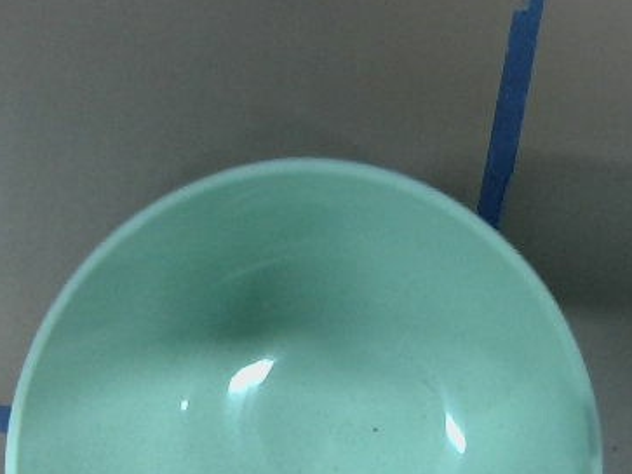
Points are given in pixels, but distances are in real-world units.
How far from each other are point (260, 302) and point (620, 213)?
129 mm

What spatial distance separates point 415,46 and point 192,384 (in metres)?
0.140

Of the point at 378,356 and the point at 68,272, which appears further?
the point at 68,272

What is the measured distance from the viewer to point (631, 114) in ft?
0.894

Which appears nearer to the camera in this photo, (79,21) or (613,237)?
(613,237)

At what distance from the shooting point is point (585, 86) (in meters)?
0.275

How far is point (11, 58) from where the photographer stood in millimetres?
307

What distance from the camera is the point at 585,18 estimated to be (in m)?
0.274

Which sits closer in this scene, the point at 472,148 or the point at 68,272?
the point at 472,148

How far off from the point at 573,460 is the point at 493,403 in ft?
0.149

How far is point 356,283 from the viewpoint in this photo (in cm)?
27.4

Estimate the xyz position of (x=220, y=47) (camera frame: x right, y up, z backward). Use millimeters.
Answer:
(-34, 68, -295)

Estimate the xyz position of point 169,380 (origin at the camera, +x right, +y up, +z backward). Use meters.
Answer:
(-0.047, -0.047, -0.272)

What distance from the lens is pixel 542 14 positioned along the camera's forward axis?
276 millimetres

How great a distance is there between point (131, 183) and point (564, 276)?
159 mm

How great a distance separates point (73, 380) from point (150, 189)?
87 mm

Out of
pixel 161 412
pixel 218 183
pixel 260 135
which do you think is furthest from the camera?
pixel 260 135

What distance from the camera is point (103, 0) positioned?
30.1 centimetres

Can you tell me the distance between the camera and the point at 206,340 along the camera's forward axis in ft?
0.915

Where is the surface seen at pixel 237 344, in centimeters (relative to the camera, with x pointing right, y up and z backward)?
(-2.7, -3.7, -28.4)

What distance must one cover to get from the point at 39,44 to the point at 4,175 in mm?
49

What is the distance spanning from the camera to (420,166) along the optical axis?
28.5 cm

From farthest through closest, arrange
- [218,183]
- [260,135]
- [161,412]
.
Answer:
[260,135] > [161,412] > [218,183]
